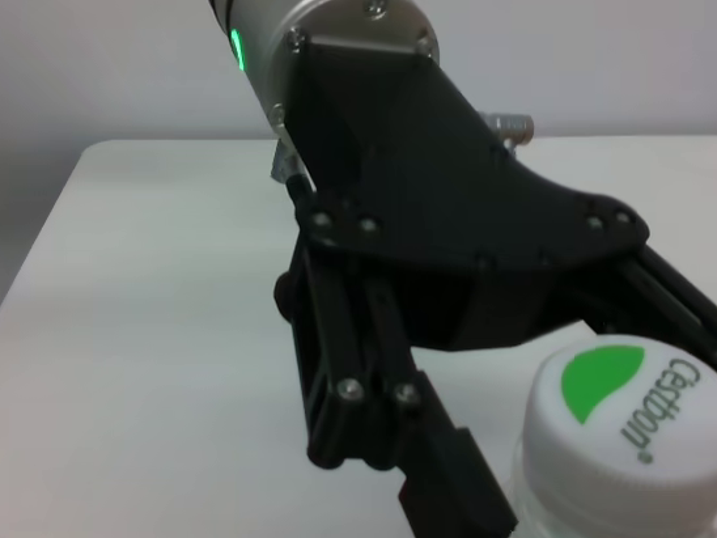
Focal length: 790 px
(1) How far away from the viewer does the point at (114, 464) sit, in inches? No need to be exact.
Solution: 16 in
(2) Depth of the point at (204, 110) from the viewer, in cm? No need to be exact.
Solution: 71 cm
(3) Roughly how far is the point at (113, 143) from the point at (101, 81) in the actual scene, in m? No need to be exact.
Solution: 0.05 m
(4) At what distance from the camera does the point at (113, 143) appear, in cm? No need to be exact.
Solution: 70 cm
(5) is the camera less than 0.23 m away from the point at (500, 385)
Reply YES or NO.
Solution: NO
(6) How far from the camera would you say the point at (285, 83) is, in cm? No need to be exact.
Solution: 26 cm
